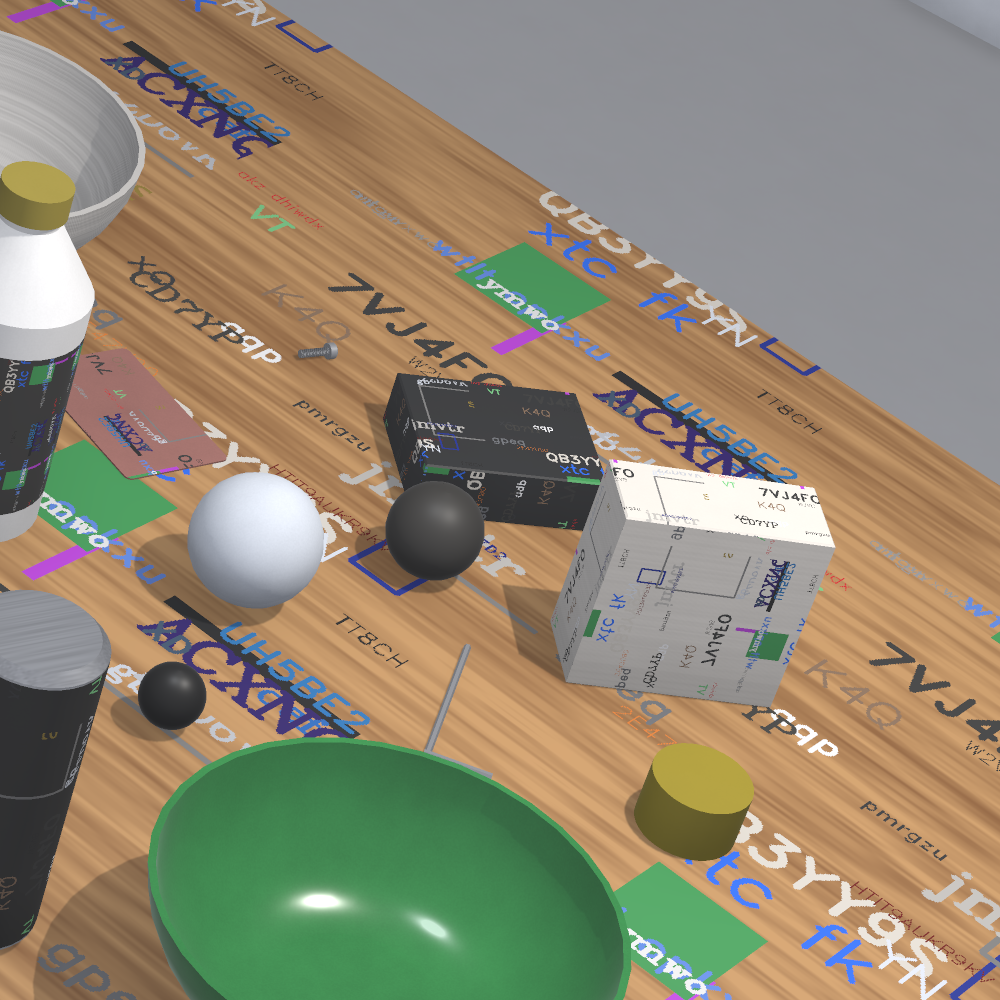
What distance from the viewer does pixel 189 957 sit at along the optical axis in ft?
4.53

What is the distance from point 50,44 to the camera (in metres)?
1.98

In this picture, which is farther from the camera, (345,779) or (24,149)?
(24,149)

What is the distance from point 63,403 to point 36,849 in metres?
0.26

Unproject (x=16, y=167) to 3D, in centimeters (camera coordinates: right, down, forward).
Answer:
(-19.3, -13.3, 157.0)

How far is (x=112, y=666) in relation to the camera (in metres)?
1.59

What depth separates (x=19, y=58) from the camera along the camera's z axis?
1.85 meters

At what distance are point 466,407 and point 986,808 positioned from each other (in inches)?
11.62

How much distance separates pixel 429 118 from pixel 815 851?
55.4 cm

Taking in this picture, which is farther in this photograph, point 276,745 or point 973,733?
point 973,733

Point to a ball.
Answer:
[255,540]

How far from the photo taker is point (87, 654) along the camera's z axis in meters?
1.37

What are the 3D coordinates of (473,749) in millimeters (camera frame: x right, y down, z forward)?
(-11, 102, 1611)

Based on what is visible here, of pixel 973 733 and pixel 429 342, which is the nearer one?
pixel 973 733

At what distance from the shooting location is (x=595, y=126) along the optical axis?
399.9cm

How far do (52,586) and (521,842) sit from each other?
0.24 metres

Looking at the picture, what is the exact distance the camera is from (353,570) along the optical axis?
1.69 metres

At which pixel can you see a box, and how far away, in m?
(691,584), 1.642 m

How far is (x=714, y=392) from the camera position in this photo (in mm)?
1886
